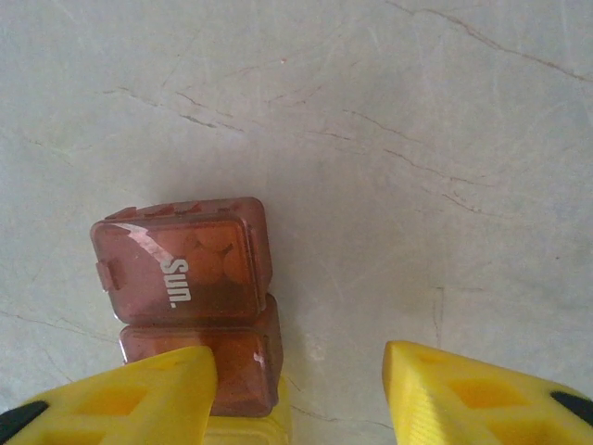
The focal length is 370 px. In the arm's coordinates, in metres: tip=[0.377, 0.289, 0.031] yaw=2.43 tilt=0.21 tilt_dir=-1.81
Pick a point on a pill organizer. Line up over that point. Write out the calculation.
Pill organizer: pixel (181, 269)
Spot straight below the gripper: (303, 321)
Offset right in the image ≈ -0.026 m
Offset up in the image ≈ 0.026 m
Image right, in the arm's axes = (cos(yaw), sin(yaw)) = (cos(2.43), sin(2.43)) = (-0.757, 0.653)
Image up, in the arm's axes = (-sin(yaw), cos(yaw)) = (-0.653, -0.757)
Move = offset right × image right + offset up × image up = -0.026 × (-0.757, 0.653) + 0.026 × (-0.653, -0.757) = (0.003, -0.037) m
Target = tip + move = (0.377, 0.289) + (0.003, -0.037) = (0.380, 0.252) m
Distance to move = √(0.003² + (-0.037)²) = 0.037 m
Lined up already (within 0.02 m)? 0.037 ≥ 0.02, so no
